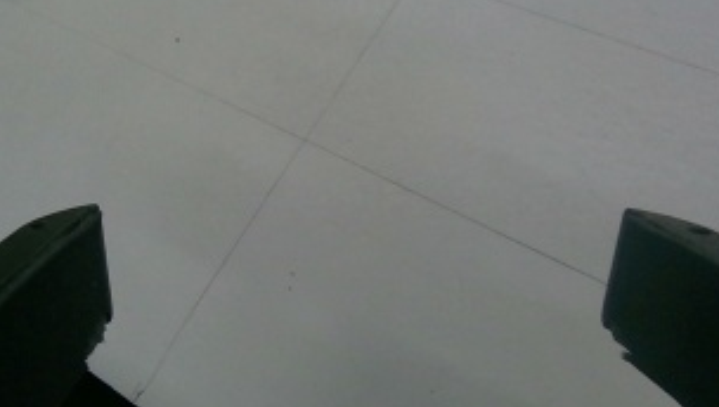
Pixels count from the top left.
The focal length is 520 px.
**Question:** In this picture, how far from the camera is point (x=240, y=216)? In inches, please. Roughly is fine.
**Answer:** 7 inches or so.

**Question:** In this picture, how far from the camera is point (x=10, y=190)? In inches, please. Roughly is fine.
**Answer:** 8 inches or so.

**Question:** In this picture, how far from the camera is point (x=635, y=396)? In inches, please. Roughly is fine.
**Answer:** 6 inches or so.

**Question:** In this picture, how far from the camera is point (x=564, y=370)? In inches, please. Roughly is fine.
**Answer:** 6 inches or so.

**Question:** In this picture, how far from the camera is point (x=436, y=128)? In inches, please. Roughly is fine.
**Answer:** 8 inches or so.

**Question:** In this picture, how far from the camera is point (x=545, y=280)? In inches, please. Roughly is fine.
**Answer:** 7 inches or so.

